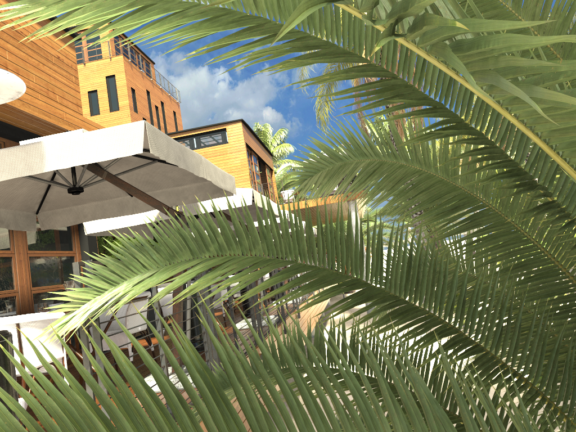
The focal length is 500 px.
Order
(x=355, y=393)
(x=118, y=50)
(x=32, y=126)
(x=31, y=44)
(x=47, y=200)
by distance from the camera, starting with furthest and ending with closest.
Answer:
(x=118, y=50)
(x=31, y=44)
(x=32, y=126)
(x=47, y=200)
(x=355, y=393)

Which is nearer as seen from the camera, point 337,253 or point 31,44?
point 337,253

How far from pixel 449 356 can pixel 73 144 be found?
269 cm

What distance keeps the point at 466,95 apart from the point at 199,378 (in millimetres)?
1059

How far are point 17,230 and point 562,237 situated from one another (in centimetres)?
585

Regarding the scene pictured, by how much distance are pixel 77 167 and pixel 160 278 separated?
3563 mm

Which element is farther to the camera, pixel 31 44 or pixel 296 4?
pixel 31 44

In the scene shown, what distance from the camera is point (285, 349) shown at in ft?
3.37

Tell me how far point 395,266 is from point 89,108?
106 ft

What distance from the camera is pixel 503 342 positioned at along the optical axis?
160 cm

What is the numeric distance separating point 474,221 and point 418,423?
1245 millimetres

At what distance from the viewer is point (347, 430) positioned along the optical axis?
37.1 inches

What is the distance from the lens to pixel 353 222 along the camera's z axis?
20.6 m

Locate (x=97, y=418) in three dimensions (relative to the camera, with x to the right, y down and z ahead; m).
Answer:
(-0.32, 0.36, 0.84)

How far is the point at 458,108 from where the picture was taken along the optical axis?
142 centimetres

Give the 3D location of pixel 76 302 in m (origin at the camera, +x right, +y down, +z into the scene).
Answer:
(-0.93, 0.42, 2.18)

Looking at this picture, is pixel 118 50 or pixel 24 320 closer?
pixel 24 320

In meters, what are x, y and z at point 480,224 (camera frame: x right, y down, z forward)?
(0.80, 0.08, 2.07)

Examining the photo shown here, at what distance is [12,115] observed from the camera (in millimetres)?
5647

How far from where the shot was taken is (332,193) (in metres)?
22.4

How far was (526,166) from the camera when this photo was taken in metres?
1.39

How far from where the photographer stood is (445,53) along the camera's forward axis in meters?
0.45

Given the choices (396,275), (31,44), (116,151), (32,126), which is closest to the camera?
(396,275)
